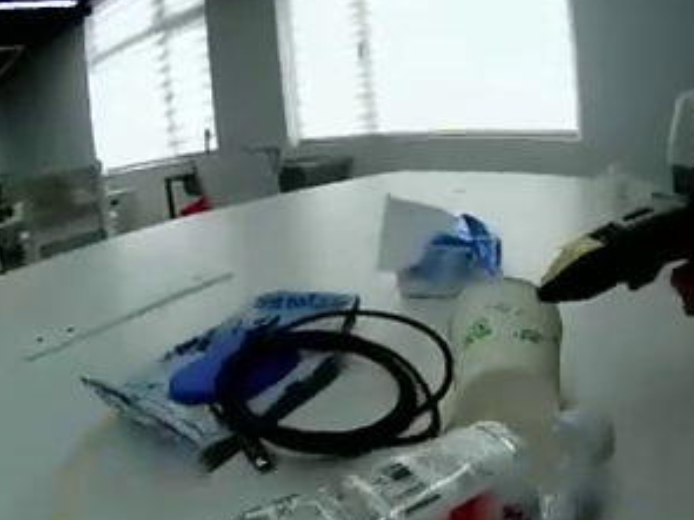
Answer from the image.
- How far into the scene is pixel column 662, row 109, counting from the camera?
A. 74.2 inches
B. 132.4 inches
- A
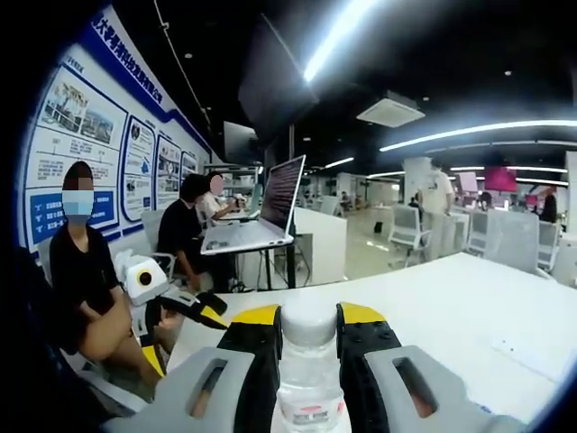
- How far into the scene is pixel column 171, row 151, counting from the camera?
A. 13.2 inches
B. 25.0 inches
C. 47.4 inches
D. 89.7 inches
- D
